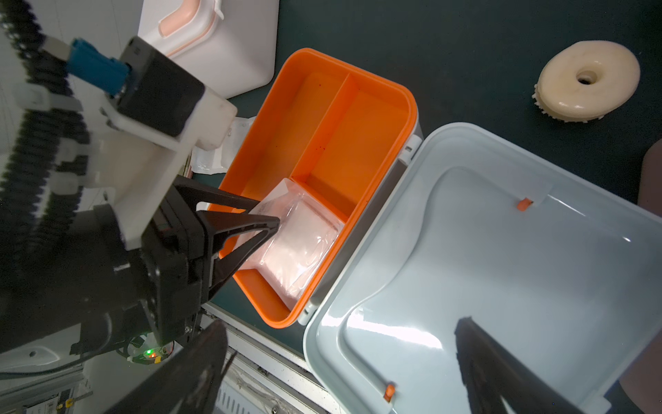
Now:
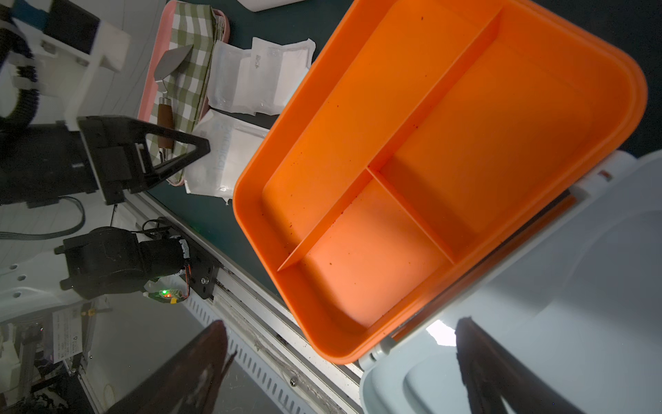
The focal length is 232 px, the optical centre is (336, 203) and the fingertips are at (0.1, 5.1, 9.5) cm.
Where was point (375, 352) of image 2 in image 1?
[307, 307]
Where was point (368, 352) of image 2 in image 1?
[303, 309]
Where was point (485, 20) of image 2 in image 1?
[343, 81]
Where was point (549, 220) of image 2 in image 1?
[396, 184]
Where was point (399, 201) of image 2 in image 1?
[315, 198]
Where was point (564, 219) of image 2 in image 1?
[402, 181]
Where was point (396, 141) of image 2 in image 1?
[311, 160]
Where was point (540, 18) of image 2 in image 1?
[366, 76]
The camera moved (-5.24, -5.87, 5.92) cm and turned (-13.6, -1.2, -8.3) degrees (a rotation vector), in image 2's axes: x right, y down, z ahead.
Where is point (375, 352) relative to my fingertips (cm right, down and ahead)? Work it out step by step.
Same point in image 1: (307, 307)
Lens distortion: small
Corrected for the turn = (307, 307) rotated by (13.6, 1.2, 8.3) degrees = (304, 242)
Parallax in y = 242 - 352 = -110 px
Pixels from centre = 242 - 203 = 39 px
Depth = (focal length × move down - pixels from centre × move ahead) / parallax = (232 × (-5.87) - 39 × 5.92) / (-110) = (-1361.84 - 230.88) / (-110) = -1592.72 / (-110) = 14.5 cm
Right of the camera ≈ 2.5 cm
Down from the camera ≈ 8.7 cm
Offset = (right, down, depth) - fingertips = (2.5, 8.7, 14.5) - (0.1, 5.1, 9.5) = (2.4, 3.6, 5.0) cm
If I closed now, would that point be between the fingertips? no
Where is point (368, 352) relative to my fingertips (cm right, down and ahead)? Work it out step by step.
Same point in image 1: (303, 309)
Lens distortion: small
Corrected for the turn = (303, 309) rotated by (13.6, 1.2, 8.3) degrees = (300, 243)
Parallax in y = 243 - 352 = -109 px
Pixels from centre = 243 - 203 = 40 px
Depth = (focal length × move down - pixels from centre × move ahead) / parallax = (232 × (-5.87) - 40 × 5.92) / (-109) = (-1361.84 - 236.8) / (-109) = -1598.64 / (-109) = 14.7 cm
Right of the camera ≈ 2.0 cm
Down from the camera ≈ 8.8 cm
Offset = (right, down, depth) - fingertips = (2.0, 8.8, 14.7) - (0.1, 5.1, 9.5) = (1.9, 3.7, 5.2) cm
If I closed now, would that point be between the fingertips? no
